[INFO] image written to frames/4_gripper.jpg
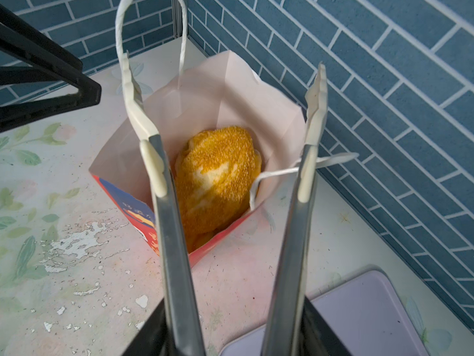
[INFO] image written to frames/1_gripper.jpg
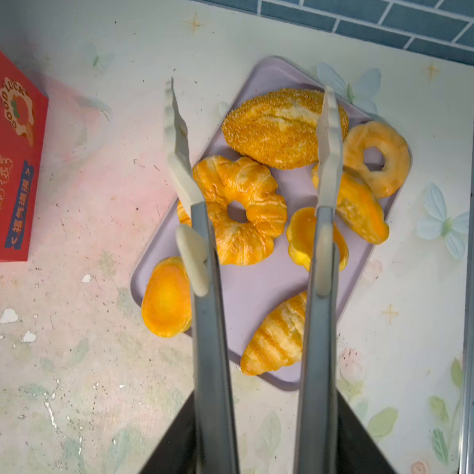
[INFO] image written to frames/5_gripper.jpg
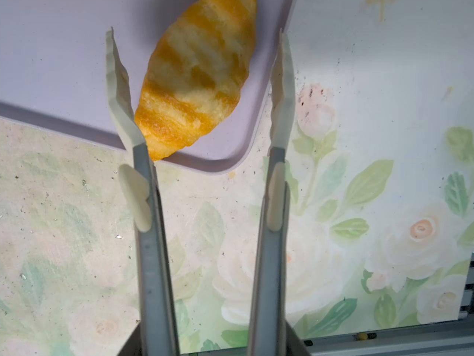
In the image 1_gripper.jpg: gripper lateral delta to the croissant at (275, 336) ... 2.0cm right
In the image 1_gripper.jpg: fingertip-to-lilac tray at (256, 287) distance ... 27.5cm
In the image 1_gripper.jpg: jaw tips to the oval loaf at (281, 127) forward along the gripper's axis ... 29.4cm
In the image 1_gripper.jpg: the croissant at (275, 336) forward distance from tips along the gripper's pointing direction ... 18.1cm
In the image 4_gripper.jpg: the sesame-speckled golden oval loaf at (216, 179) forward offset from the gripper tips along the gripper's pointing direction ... 17.8cm
